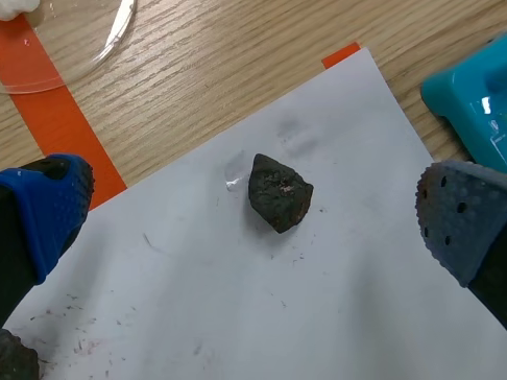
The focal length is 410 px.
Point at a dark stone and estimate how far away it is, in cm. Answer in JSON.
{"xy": [280, 191], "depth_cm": 14.1}
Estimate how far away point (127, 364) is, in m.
0.141
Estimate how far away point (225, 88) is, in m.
0.164
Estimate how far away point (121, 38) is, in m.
0.162
